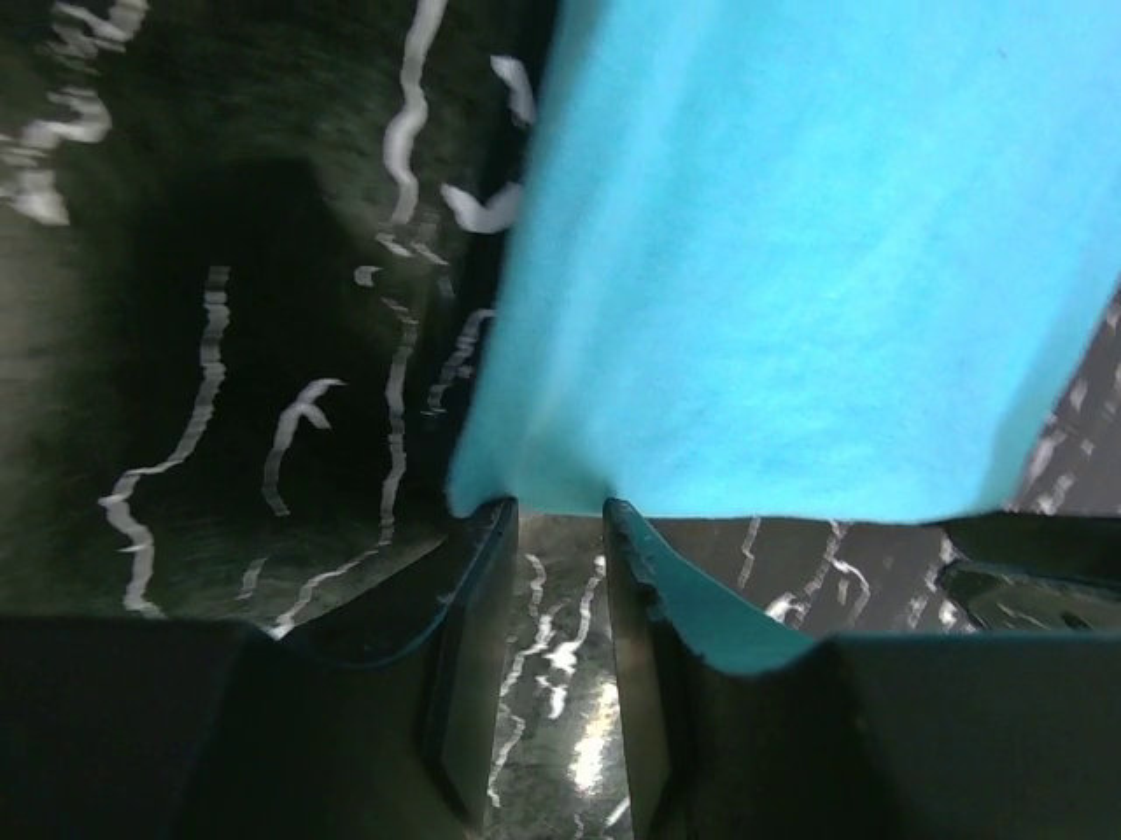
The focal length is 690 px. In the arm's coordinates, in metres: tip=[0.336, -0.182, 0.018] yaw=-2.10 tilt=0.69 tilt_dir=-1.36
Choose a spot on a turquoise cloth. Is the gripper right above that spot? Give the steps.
Turquoise cloth: at (815, 258)
Where the gripper would land: (550, 511)
Gap right in the image ~ 0.064 m
Gap up in the image ~ 0.050 m
Image right, in the arm's axes = (cos(yaw), sin(yaw)) = (cos(-2.10), sin(-2.10)) = (-0.505, -0.863)
Image up, in the arm's axes = (-sin(yaw), cos(yaw)) = (0.863, -0.505)
Move = gap right * image right + gap up * image up = 0.064 * (-0.505, -0.863) + 0.050 * (0.863, -0.505) = (0.011, -0.080) m
New position = tip + move = (0.336, -0.182) + (0.011, -0.080) = (0.347, -0.262) m
Length of the move = sqrt(0.011**2 + (-0.080)**2) = 0.081 m
Lined up (within 0.02 m)? 0.081 >= 0.02, so no
